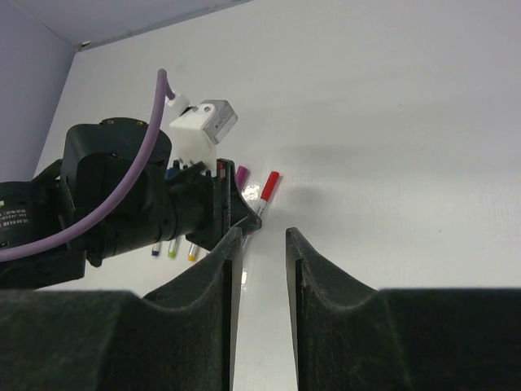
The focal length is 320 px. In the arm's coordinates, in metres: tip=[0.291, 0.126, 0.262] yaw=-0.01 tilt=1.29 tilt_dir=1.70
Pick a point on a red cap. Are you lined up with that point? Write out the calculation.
Red cap: at (273, 177)
Going straight down, the gripper lands at: (362, 284)
Gap right in the picture ~ -0.099 m
Gap up in the picture ~ 0.146 m
Picture right, in the arm's axes = (cos(yaw), sin(yaw)) = (cos(-0.01), sin(-0.01)) = (1.000, -0.010)
Picture up, in the arm's axes = (-sin(yaw), cos(yaw)) = (0.010, 1.000)
Move = gap right * picture right + gap up * picture up = -0.099 * (1.000, -0.010) + 0.146 * (0.010, 1.000) = (-0.098, 0.147) m
New position = tip + move = (0.291, 0.126) + (-0.098, 0.147) = (0.193, 0.273) m
Distance to move = sqrt((-0.098)**2 + 0.147**2) = 0.177 m
Lined up (within 0.02 m)? 0.177 >= 0.02, so no
